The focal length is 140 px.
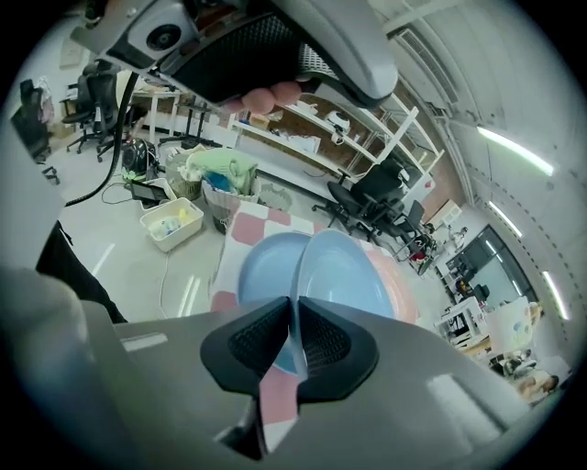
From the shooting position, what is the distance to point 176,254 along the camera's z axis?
27.72 inches

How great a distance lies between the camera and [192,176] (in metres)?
0.734

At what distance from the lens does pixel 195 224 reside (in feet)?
2.618

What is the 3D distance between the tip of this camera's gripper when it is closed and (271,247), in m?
0.137

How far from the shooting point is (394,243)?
2.597 meters

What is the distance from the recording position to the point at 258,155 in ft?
6.800

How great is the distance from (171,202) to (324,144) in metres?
2.230

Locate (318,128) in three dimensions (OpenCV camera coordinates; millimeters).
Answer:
(387, -1600, 1872)

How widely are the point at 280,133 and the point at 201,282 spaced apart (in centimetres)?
178.7

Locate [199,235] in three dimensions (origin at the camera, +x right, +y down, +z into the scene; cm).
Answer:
(-67.2, 4.2, 86.8)

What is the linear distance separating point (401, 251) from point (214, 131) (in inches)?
161.68

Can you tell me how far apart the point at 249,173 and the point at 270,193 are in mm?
357

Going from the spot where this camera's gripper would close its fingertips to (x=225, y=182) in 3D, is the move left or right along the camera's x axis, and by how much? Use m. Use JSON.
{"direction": "left", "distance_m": 0.381}

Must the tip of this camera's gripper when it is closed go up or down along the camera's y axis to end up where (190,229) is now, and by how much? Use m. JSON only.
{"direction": "up", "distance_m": 0.056}

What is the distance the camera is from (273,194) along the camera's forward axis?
1.251m

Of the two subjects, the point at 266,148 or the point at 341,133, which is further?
the point at 266,148

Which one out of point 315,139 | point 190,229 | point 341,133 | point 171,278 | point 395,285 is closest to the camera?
point 395,285

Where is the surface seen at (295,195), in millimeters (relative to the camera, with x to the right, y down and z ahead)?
(23, -475, 1912)

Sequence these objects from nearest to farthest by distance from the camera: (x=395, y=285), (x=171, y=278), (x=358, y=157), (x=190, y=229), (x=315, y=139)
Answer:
(x=395, y=285) < (x=171, y=278) < (x=190, y=229) < (x=315, y=139) < (x=358, y=157)

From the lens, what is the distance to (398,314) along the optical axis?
0.966 ft

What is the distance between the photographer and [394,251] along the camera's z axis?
2298 millimetres

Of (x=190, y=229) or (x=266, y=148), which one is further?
(x=266, y=148)

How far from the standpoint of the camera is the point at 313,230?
37.1 cm

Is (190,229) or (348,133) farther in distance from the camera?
(348,133)

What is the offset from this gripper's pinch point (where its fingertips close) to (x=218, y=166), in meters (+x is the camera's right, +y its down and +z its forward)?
(-0.409, -0.400, 0.561)

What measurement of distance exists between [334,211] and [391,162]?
3.288ft

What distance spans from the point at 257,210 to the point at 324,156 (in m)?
2.238
